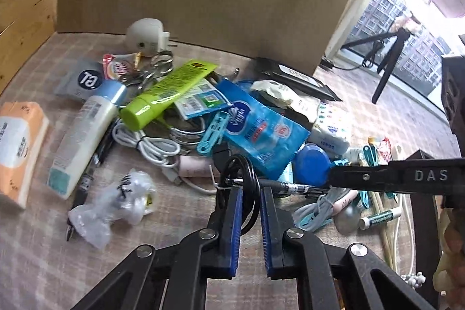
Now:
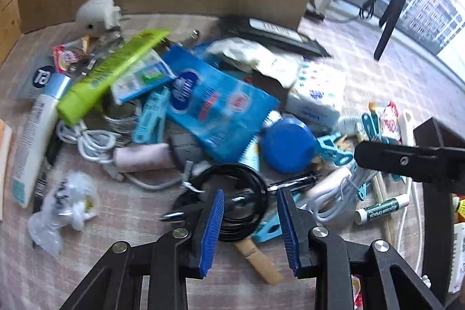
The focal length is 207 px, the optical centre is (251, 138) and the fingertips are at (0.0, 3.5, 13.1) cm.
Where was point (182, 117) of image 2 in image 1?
[235, 137]
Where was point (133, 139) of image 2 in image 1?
[197, 150]
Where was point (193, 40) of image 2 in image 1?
[234, 76]
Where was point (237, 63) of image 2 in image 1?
[276, 100]
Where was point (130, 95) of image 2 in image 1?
[195, 113]
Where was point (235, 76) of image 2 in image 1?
[276, 110]
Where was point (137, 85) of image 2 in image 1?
[200, 106]
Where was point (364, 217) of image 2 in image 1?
[367, 224]
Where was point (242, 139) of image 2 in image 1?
[285, 158]
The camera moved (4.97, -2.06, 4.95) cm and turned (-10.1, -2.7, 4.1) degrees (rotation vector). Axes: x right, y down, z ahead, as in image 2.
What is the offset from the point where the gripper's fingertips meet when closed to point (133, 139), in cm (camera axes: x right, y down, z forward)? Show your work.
Same point in image 1: (197, 150)
Lens distortion: too large to triangulate
Depth ≈ 13.7 cm
Right of the camera ≈ -8.9 cm
Down from the camera ≈ 0.0 cm
From the fingertips = (right, down, depth) - fingertips = (-8.9, 0.0, 13.7) - (0.0, 3.5, 13.1) = (-8.9, -3.5, 0.6) cm
Between the fingers? no
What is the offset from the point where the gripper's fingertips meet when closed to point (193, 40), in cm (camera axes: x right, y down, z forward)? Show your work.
Same point in image 1: (234, 76)
Lens distortion: too large to triangulate
Depth ≈ 21.6 cm
Right of the camera ≈ -6.8 cm
Down from the camera ≈ -11.4 cm
From the fingertips = (right, down, depth) - fingertips = (-6.8, -11.4, 21.6) - (0.0, 3.5, 13.1) = (-6.8, -14.9, 8.5) cm
Between the fingers? no
